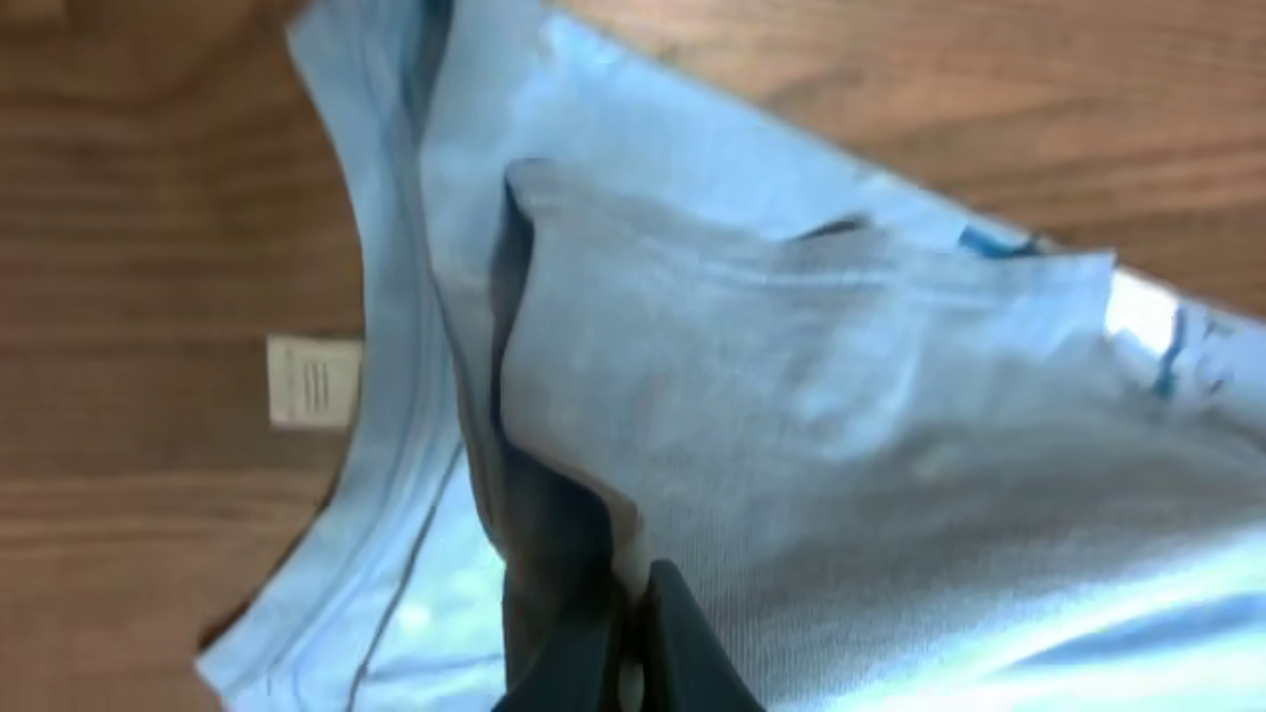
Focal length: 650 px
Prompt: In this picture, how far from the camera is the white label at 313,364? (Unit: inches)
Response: Maybe 6.8 in.

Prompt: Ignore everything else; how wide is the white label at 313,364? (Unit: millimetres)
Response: My estimate is 23 mm.

